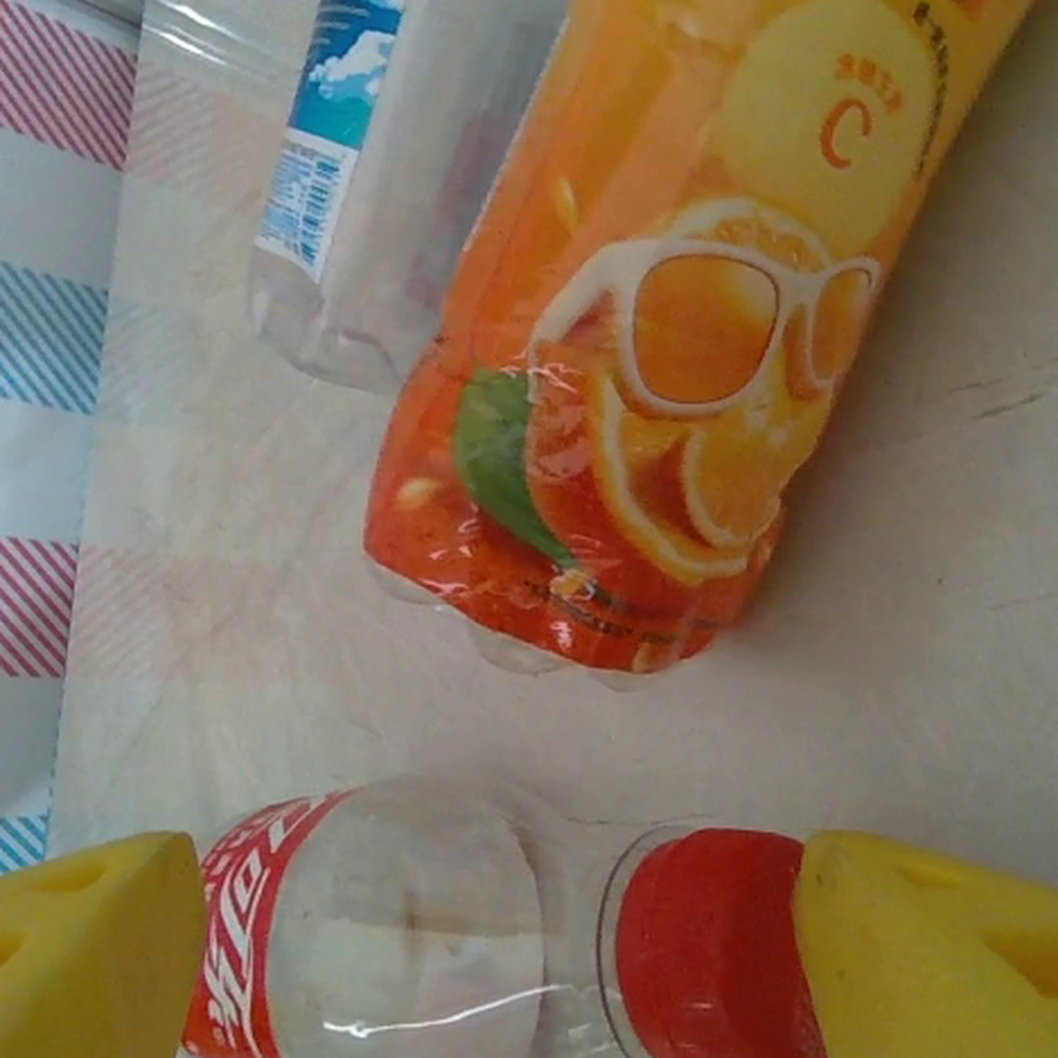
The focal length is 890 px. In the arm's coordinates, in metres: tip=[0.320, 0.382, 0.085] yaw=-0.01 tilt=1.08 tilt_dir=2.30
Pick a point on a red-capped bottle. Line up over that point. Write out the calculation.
Red-capped bottle: pixel (429, 948)
Where the gripper would land: (664, 862)
Offset right in the image ≈ -0.042 m
Offset up in the image ≈ -0.014 m
Image right, in the arm's axes = (cos(yaw), sin(yaw)) = (cos(-0.01), sin(-0.01)) = (1.000, -0.010)
Image up, in the arm's axes = (-sin(yaw), cos(yaw)) = (0.010, 1.000)
Move = offset right × image right + offset up × image up = -0.042 × (1.000, -0.010) + (-0.014) × (0.010, 1.000) = (-0.042, -0.014) m
Goal = tip + move = (0.320, 0.382) + (-0.042, -0.014) = (0.278, 0.368) m
Distance to move = √((-0.042)² + (-0.014)²) = 0.044 m
Lined up already (within 0.02 m)? 0.044 ≥ 0.02, so no
